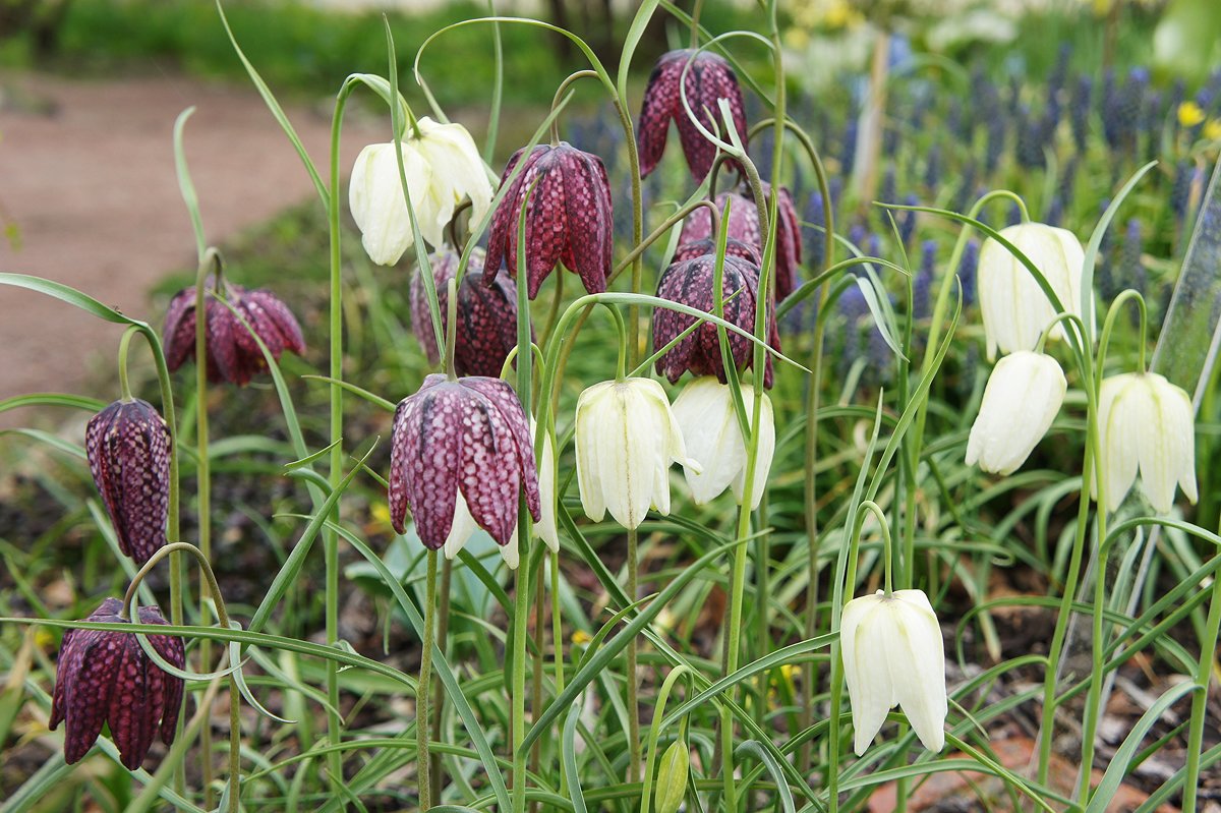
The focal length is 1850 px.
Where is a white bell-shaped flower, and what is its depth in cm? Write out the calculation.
Pixel: (893, 665)
Edges: (881, 591), (926, 747)
Apparent size = sqrt((926 - 881)^2 + (747 - 591)^2) = 162 px
Actual size: about 3.9 cm
Depth = focal length * actual size / apparent size = 1850 * 3.9 / 162 = 44.5 cm
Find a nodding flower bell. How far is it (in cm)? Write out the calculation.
Pixel: (460, 464)
Edges: (456, 555), (458, 379)
Apparent size = sqrt((458 - 456)^2 + (555 - 379)^2) = 176 px
Actual size: about 4.1 cm
Depth = focal length * actual size / apparent size = 1850 * 4.1 / 176 = 43.1 cm
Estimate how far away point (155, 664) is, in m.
0.479
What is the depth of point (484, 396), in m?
0.435
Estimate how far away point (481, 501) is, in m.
0.431
